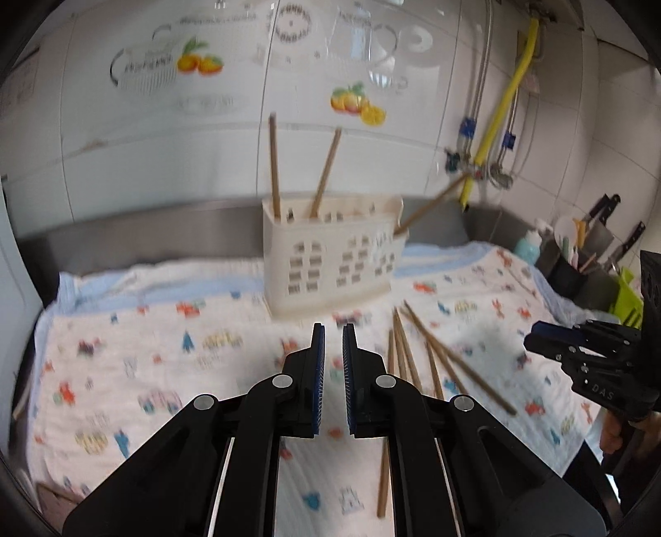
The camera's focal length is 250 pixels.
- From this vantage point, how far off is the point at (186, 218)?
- Looks like 31.7 cm.
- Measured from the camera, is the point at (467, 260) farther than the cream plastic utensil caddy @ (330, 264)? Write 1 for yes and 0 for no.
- 1
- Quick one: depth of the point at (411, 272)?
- 46.2 cm or so.
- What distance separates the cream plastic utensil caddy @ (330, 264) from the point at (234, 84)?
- Straight line: 27.7 cm.
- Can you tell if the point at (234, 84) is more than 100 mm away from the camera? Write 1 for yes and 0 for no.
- 1
